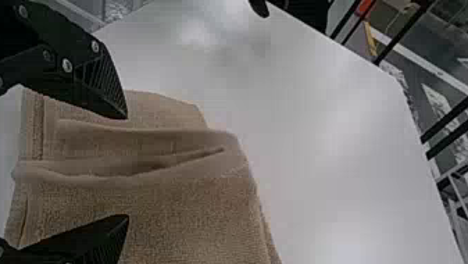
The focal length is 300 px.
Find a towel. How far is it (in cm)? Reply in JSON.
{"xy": [153, 168], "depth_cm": 27.4}
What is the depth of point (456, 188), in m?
1.553
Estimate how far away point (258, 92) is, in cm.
48.5
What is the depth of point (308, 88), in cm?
57.0
